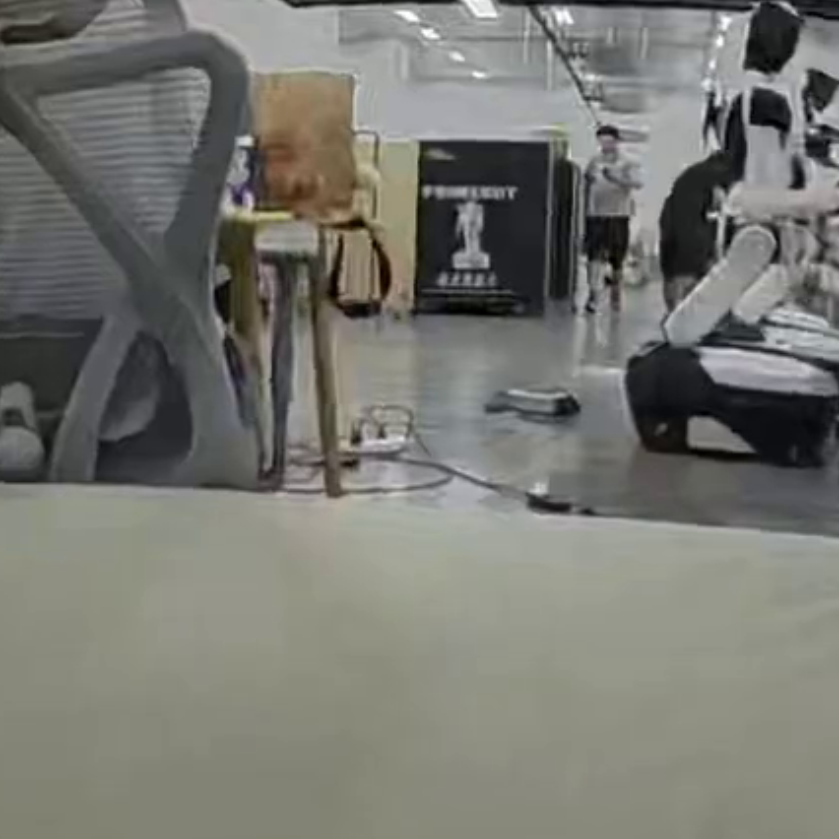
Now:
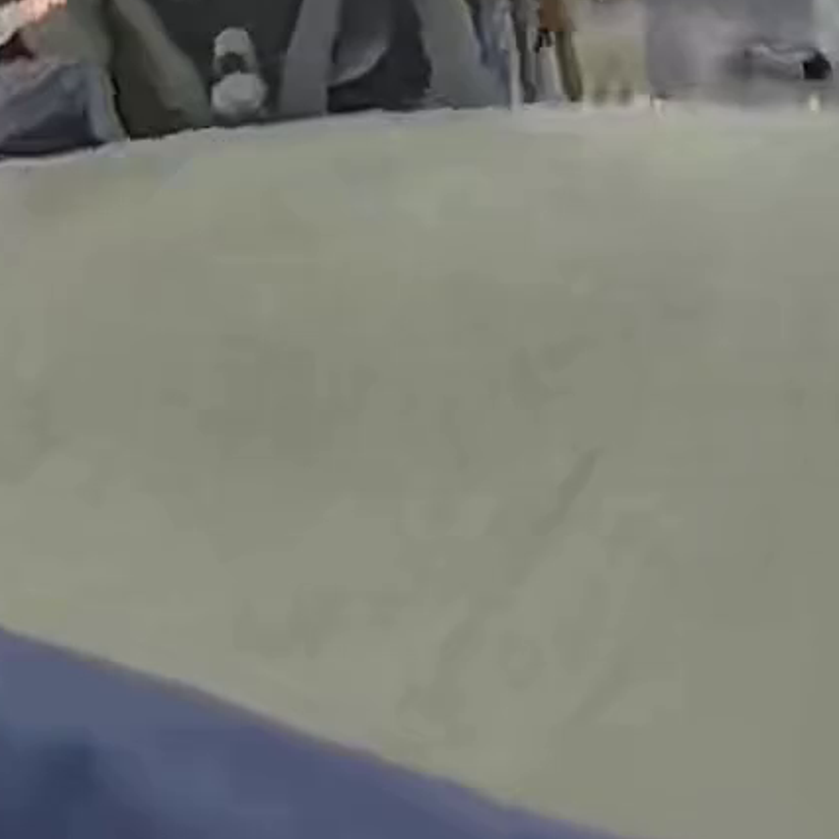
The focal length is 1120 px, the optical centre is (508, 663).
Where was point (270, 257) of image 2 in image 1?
[24, 657]
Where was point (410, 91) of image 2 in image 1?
[171, 456]
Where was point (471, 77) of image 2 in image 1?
[228, 442]
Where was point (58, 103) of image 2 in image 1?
out of view
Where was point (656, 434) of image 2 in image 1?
out of view
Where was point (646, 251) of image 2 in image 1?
[350, 686]
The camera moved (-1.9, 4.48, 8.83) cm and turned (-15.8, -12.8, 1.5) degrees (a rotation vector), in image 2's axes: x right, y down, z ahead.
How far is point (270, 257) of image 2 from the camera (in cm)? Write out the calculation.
Match in image 1: (24, 657)
Lens distortion: too large to triangulate
Depth by eye ≈ 60.1 cm
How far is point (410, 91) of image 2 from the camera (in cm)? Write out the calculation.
Match in image 1: (171, 456)
Lens distortion: too large to triangulate
Depth by eye ≈ 110.8 cm
